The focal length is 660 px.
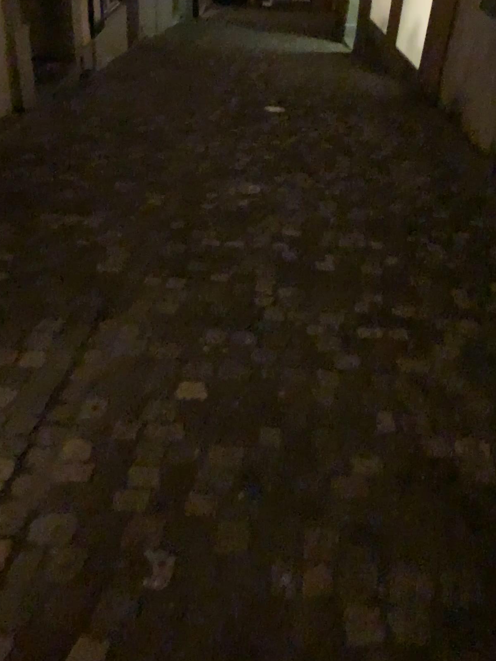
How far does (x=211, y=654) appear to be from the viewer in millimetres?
1306

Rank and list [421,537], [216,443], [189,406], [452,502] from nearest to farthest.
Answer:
[421,537] → [452,502] → [216,443] → [189,406]

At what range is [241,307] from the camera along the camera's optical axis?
99.6 inches

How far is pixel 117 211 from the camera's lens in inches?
131

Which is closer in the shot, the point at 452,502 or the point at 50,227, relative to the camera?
the point at 452,502

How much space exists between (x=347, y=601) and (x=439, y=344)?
1.19m

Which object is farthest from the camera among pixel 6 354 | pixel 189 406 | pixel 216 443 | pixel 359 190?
pixel 359 190

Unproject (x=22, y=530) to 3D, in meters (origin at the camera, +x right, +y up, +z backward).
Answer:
(-0.53, -0.47, -1.56)

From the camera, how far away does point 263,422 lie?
1.93 m

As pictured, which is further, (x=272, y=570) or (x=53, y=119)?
(x=53, y=119)

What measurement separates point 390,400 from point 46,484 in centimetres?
104

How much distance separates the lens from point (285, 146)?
4603 mm

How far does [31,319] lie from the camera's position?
2.36m

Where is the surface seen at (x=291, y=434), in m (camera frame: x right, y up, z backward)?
(0.12, -0.29, -1.89)

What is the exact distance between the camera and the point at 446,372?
2.21 metres

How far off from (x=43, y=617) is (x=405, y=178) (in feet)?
11.5

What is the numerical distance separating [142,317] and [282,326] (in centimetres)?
51

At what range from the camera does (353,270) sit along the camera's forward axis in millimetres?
2900

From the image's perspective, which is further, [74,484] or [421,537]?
[74,484]

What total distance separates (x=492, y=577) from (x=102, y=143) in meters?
3.67

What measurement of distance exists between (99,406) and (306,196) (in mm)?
2176

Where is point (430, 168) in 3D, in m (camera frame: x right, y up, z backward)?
(1.22, 1.08, -4.38)

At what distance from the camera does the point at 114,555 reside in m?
1.51
